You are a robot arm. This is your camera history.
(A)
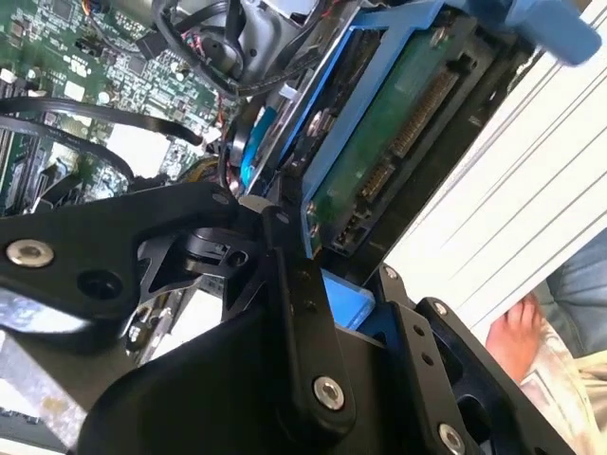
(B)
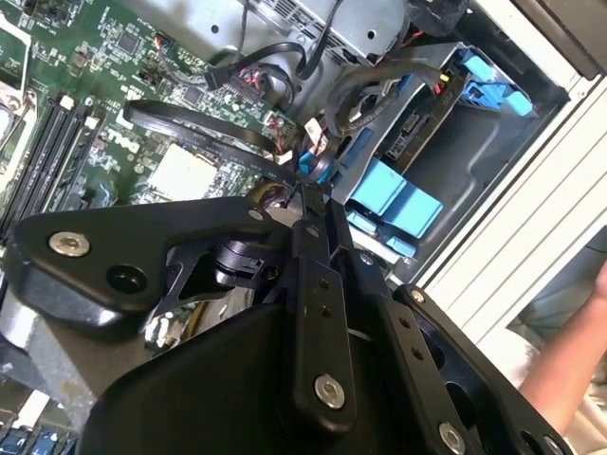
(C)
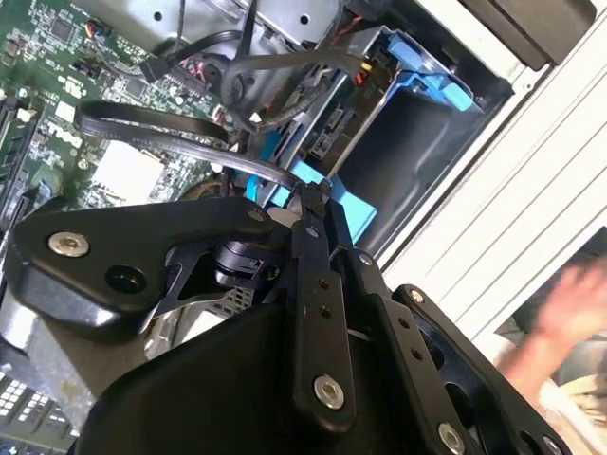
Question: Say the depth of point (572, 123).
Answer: Maybe 357 millimeters.

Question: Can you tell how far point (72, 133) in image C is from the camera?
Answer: About 297 millimeters from the camera.

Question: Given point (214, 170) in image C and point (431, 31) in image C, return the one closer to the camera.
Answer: Pretty sure it's point (431, 31) in image C.

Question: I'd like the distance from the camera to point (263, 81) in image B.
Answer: 307 millimeters.

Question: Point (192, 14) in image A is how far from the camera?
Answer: It's 266 millimeters away.

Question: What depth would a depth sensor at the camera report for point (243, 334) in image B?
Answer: Close to 77 millimeters.

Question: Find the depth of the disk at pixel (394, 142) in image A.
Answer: Roughly 113 millimeters.

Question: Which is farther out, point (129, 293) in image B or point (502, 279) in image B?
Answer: Farther: point (502, 279) in image B

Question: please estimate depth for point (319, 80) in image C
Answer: Point (319, 80) in image C sits about 202 millimeters away.

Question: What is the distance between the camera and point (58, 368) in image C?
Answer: Approximately 63 millimeters.

